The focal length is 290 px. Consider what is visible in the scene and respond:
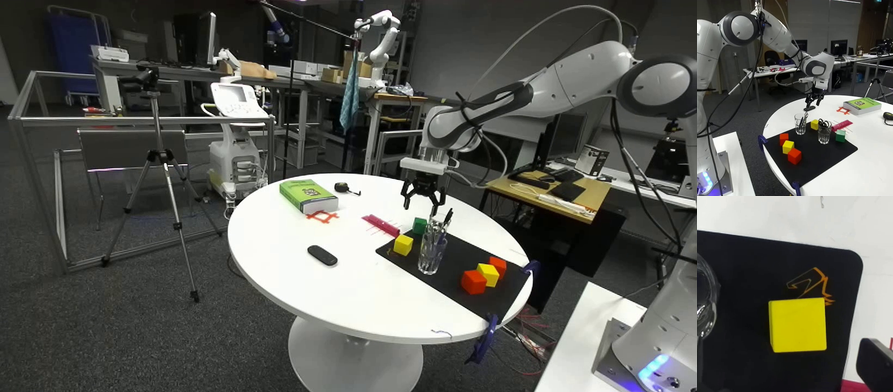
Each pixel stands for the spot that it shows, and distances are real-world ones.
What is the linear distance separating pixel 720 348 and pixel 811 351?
0.344 ft

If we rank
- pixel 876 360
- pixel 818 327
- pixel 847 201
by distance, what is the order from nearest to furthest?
pixel 876 360
pixel 818 327
pixel 847 201

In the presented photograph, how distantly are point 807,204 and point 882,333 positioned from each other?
16.4 cm

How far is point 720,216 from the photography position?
312 mm

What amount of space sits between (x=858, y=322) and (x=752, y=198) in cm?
18.0

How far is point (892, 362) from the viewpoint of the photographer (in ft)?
0.462

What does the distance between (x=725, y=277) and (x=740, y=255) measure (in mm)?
30

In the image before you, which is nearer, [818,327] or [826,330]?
[818,327]

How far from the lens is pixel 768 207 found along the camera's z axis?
0.320 m

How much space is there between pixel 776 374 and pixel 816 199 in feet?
0.654

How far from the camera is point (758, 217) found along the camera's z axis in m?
0.319

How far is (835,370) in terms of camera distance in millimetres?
341

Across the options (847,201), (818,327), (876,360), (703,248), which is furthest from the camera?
(847,201)

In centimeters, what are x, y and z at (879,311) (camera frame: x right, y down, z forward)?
(8.9, 2.0, 34.6)

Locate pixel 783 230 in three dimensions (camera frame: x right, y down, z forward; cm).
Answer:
(-1.3, -7.0, 32.4)

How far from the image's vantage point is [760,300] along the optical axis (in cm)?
32.4

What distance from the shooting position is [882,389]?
0.484 ft

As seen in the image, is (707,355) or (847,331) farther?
(847,331)

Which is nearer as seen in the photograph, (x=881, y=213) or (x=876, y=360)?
(x=876, y=360)

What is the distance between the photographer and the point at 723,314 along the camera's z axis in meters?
0.318

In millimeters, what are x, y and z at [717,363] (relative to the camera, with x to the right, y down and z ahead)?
(-89, 82, 320)

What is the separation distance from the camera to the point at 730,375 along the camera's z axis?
323 millimetres

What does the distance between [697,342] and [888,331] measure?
25.7cm
